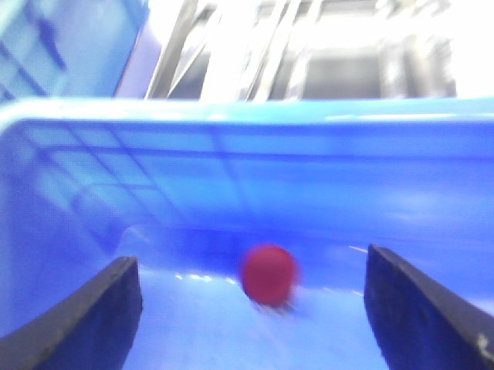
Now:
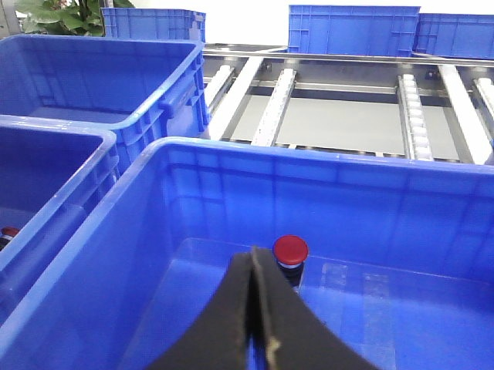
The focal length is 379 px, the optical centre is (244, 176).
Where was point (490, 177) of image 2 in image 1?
out of view
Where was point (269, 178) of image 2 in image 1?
[215, 156]
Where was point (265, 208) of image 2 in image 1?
[222, 192]
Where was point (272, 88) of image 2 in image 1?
out of view
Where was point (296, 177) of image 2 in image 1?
[258, 153]
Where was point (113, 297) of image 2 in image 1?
out of view
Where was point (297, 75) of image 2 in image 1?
out of view
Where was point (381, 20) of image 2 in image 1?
out of view
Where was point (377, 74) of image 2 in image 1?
out of view
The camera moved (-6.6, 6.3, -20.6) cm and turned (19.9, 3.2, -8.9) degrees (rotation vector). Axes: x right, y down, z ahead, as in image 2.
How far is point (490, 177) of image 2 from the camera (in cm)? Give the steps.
Same point in image 1: out of view, so can't triangulate
Depth ≈ 37.1 cm
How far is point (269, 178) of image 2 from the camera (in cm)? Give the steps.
Same point in image 1: (215, 156)
Lens distortion: small
Without the rotation = (215, 156) rotated by (-19.9, -3.2, 8.9) degrees = (185, 284)
Shift in y = 284 - 178 = 106 px
Pixels from centre = 284 - 176 = 108 px
Depth = (focal length * move down - pixels from centre * move ahead) / shift = (379 * 6.3 - 108 * (-20.6)) / 106 = (2387.7 - (-2224.8)) / 106 = 4612.5 / 106 = 43.5 cm
